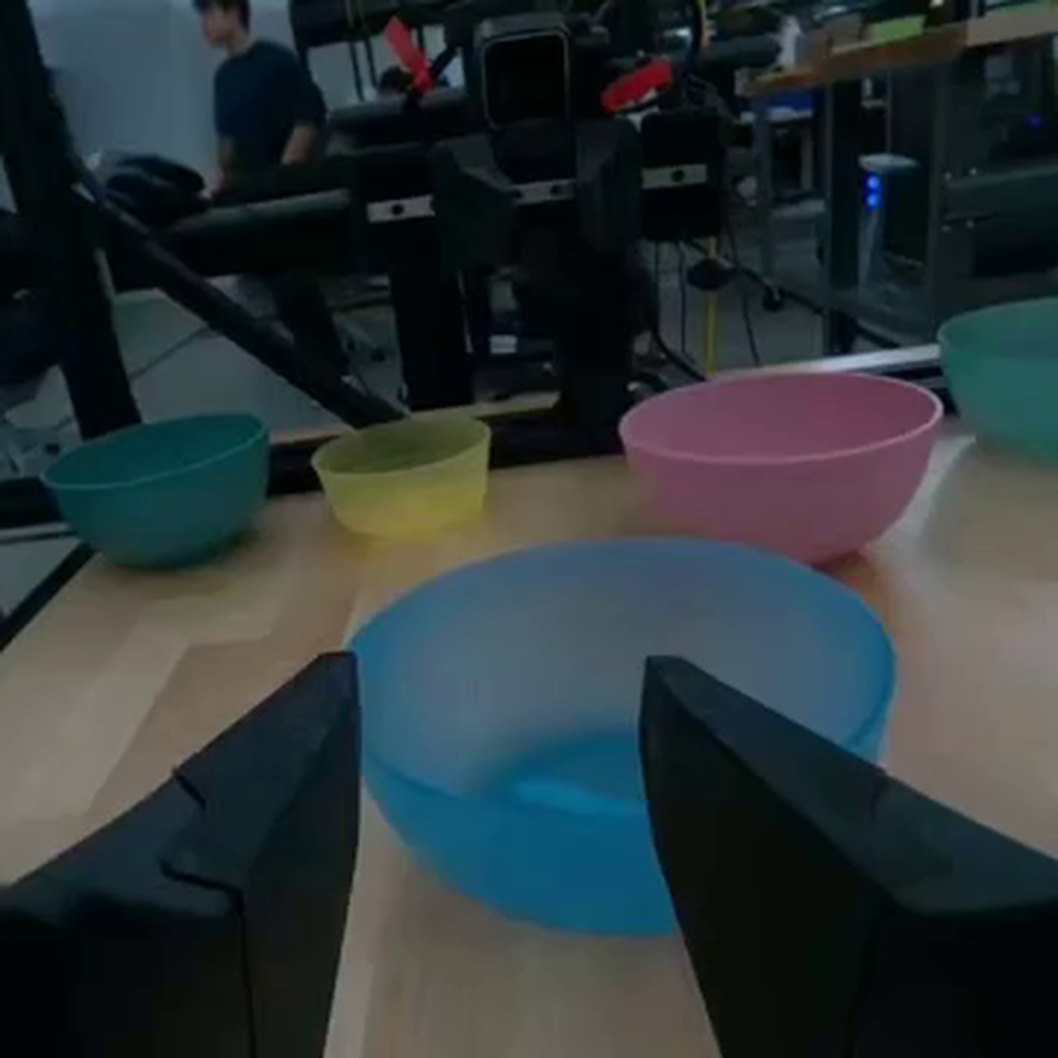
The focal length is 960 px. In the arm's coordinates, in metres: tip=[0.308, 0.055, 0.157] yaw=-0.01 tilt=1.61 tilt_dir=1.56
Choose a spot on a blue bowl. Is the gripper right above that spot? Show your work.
Blue bowl: at (501, 656)
Where the gripper would land: below the picture
Offset right in the picture ≈ 0.011 m
Offset up in the picture ≈ 0.235 m
Picture right, in the arm's axes = (cos(yaw), sin(yaw)) = (cos(-0.01), sin(-0.01)) = (1.000, -0.010)
Picture up, in the arm's axes = (-sin(yaw), cos(yaw)) = (0.010, 1.000)
Move = offset right × picture right + offset up × picture up = 0.011 × (1.000, -0.010) + 0.235 × (0.010, 1.000) = (0.013, 0.235) m
Target = tip + move = (0.308, 0.055) + (0.013, 0.235) = (0.321, 0.290) m
Length of the move = √(0.013² + 0.235²) = 0.235 m
Lined up (within 0.02 m)? 0.235 ≥ 0.02, so no
